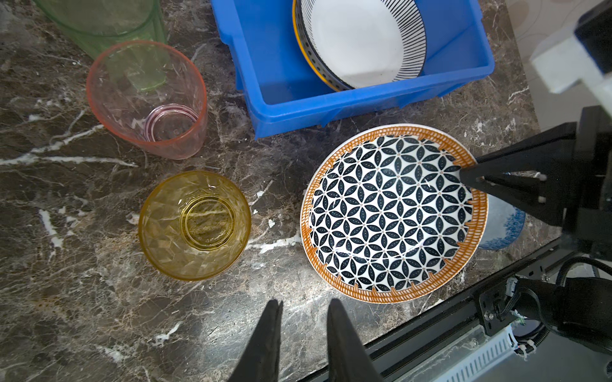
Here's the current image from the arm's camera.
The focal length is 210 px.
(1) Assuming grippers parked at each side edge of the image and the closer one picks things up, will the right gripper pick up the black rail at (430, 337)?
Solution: yes
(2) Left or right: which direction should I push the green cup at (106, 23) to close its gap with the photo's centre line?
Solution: right
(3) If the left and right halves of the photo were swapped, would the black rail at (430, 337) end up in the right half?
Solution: no
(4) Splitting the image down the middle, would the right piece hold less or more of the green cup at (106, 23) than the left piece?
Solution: less
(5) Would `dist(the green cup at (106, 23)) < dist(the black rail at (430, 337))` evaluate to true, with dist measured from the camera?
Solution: yes
